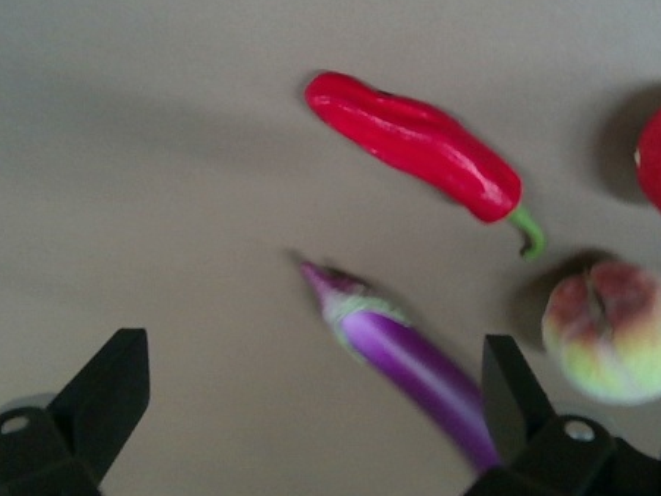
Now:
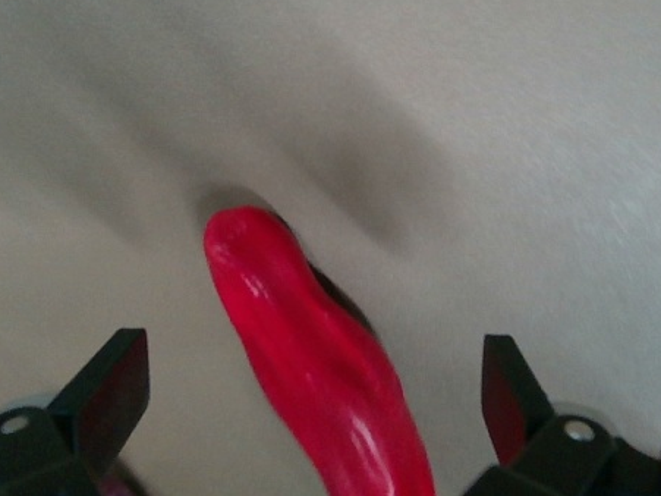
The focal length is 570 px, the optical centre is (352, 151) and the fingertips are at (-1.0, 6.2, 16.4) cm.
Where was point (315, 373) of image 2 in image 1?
[407, 132]
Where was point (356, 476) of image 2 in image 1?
[457, 173]
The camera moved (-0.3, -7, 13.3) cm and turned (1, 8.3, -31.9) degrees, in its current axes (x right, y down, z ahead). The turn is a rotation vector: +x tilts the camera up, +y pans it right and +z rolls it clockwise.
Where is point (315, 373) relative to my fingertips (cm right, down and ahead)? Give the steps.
Same point in image 1: (407, 132)
Lens distortion: small
Corrected for the turn = (407, 132) rotated by (-1, -8.3, 31.9) degrees = (327, 151)
Parallax in y = 151 − 373 = -222 px
Pixels from centre = 151 − 151 = 0 px
Depth = (focal length × move down − pixels from centre × move ahead) / parallax = (570 × (-7) − 0 × 13.3) / (-222) = (-3990 − 0) / (-222) = -3990 / (-222) = 18.0 cm
Right of the camera = (x − centre x) × depth / focal length = (315 − 352) × 18.0 / 570 = -1.2 cm
Down from the camera = (y − centre y) × depth / focal length = (373 − 151) × 18.0 / 570 = 7.0 cm
From the fingertips = (right, down, depth) − fingertips = (-1.2, 7.0, 18.0) − (-1.0, 6.2, 16.4) = (-0.2, 0.8, 1.6) cm
If I closed now, would that point be between the fingertips? maybe
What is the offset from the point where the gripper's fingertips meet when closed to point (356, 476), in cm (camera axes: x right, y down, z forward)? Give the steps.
Same point in image 1: (457, 173)
Lens distortion: small
Corrected for the turn = (457, 173) rotated by (-1, -8.3, 31.9) degrees = (348, 211)
Parallax in y = 211 − 476 = -265 px
Pixels from centre = 211 − 151 = 60 px
Depth = (focal length × move down − pixels from centre × move ahead) / parallax = (570 × (-7) − 60 × 13.3) / (-265) = (-3990 − 798) / (-265) = -4788 / (-265) = 18.1 cm
Right of the camera = (x − centre x) × depth / focal length = (356 − 352) × 18.1 / 570 = 0.1 cm
Down from the camera = (y − centre y) × depth / focal length = (476 − 151) × 18.1 / 570 = 10.3 cm
From the fingertips = (right, down, depth) − fingertips = (0.1, 10.3, 18.1) − (-1.0, 6.2, 16.4) = (1.1, 4.1, 1.7) cm
If I closed now, would that point be between the fingertips? no
